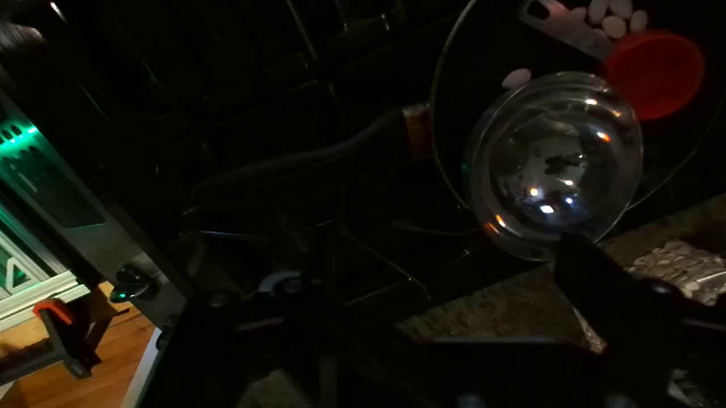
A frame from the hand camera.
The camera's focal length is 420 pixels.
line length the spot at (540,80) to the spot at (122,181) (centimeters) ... 25.4
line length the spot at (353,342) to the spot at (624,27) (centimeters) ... 23.4
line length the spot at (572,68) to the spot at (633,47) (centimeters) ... 3.0
